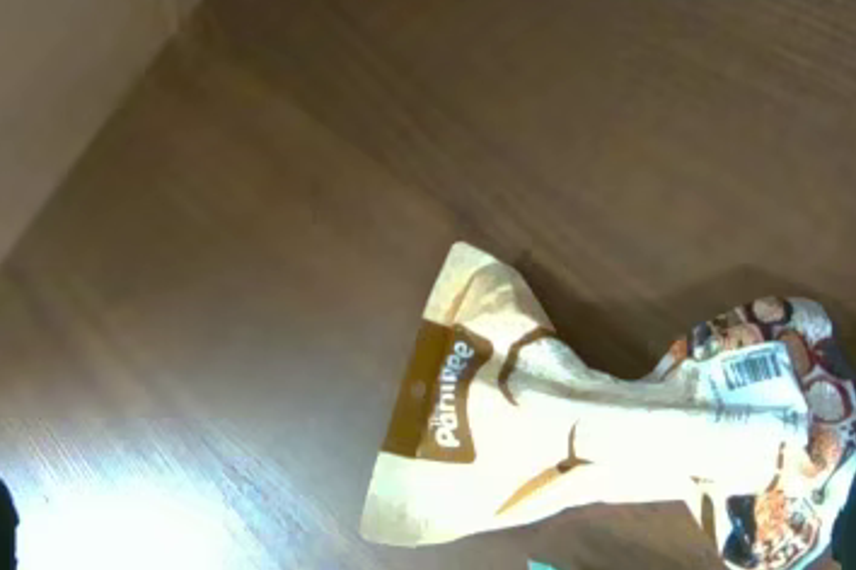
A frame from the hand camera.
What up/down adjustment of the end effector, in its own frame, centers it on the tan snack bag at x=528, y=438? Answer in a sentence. Move 16.9 cm down.
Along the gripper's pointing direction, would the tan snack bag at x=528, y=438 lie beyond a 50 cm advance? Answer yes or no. no
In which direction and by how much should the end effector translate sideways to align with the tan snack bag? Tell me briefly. Approximately 3.4 cm to the right.
